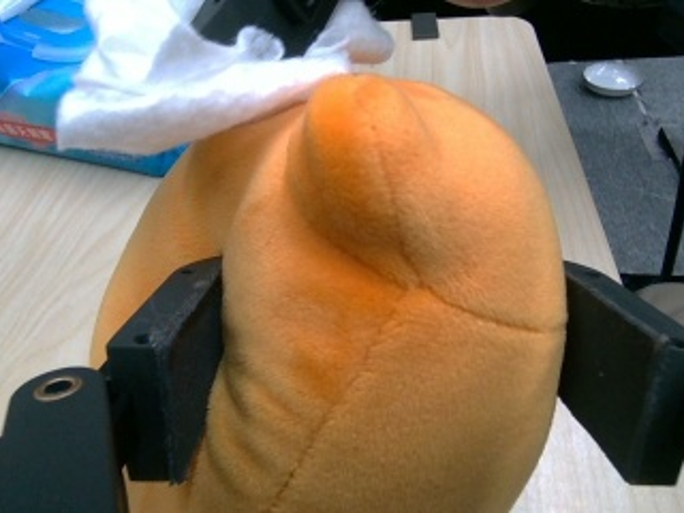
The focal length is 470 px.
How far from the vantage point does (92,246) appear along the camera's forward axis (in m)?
0.244

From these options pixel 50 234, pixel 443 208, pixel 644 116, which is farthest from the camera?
pixel 644 116

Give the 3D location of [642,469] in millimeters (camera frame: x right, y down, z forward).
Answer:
(43, 31, 66)

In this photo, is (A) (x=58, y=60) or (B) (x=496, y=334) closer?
(B) (x=496, y=334)

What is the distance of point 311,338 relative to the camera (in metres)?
0.069

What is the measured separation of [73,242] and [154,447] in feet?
0.718

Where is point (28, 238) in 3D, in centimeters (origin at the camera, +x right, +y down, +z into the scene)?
(-17.2, -1.0, 25.3)

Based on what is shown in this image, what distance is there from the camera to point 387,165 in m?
0.062

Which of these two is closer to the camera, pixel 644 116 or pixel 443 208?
pixel 443 208

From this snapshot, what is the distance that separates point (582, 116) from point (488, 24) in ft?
3.808

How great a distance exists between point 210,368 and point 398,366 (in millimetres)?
33

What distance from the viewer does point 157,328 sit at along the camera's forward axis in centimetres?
6.8

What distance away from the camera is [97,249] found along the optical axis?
0.242 metres

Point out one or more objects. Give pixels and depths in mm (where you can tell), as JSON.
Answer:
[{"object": "orange plush toy", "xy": [360, 311], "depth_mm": 67}, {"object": "white wipe", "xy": [178, 82]}]

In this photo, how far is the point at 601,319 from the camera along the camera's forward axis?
0.245 ft

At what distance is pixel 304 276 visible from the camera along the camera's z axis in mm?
69

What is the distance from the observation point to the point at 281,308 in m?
0.071

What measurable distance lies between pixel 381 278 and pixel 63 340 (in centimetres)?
19.2
